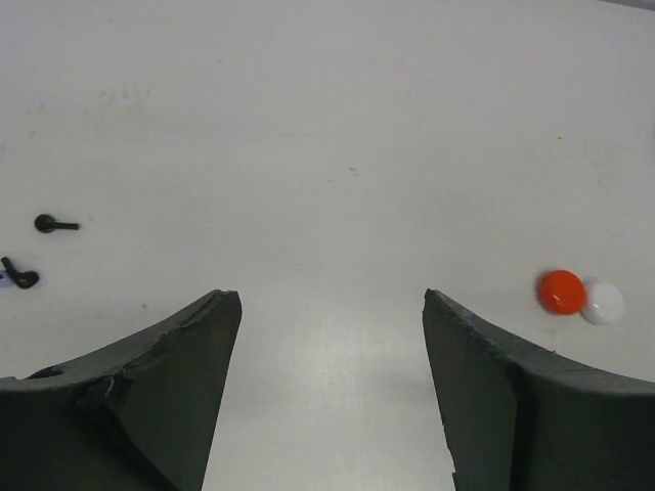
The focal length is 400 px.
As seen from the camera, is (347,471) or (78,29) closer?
(347,471)

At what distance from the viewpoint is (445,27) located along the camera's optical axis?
49.4 cm

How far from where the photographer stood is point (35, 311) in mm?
320

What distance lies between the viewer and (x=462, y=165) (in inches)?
17.67

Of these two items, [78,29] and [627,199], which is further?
[627,199]

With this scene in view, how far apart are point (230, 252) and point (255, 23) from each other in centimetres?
25.7

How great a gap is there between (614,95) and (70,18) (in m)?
0.65

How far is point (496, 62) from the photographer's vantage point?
499 millimetres

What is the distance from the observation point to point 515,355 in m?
0.08

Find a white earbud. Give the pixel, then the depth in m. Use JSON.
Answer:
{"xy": [604, 304], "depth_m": 0.426}

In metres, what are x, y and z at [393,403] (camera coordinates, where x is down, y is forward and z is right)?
(0.142, 0.368, 0.060)

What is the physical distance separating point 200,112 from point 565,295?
0.42 meters

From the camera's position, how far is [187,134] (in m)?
0.38

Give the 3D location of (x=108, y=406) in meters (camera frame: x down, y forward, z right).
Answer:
(0.026, 0.066, -0.037)

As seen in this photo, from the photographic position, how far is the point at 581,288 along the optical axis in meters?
0.42

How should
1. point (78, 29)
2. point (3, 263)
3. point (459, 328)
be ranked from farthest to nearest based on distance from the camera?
point (78, 29) > point (3, 263) > point (459, 328)

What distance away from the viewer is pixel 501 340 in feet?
0.31

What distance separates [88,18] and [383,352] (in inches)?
17.00

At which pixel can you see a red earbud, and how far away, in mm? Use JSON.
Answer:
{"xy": [562, 292], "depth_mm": 416}
